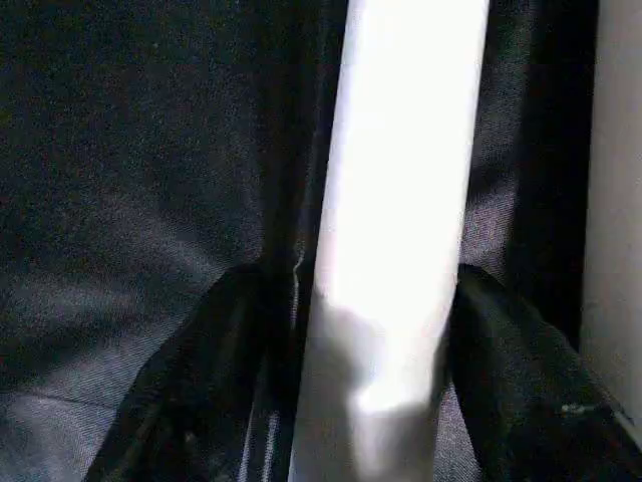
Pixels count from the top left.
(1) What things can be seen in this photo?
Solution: Two pale bars, dark fabric, two dark gripper fingers
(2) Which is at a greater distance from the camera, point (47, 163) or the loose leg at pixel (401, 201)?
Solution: point (47, 163)
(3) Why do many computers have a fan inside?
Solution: The fan moves air through the computer to keep its parts from overheating.
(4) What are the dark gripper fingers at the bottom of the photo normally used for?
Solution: Gripping and holding objects
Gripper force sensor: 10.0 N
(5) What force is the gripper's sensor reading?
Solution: 10.0 N
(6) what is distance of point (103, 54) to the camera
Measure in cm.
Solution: 12.2
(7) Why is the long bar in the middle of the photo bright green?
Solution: It isn't green; the long bar in the middle is white.
